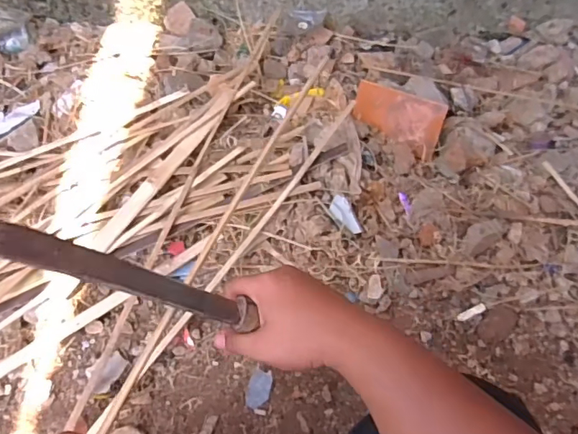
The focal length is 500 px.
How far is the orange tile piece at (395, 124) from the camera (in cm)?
109.1
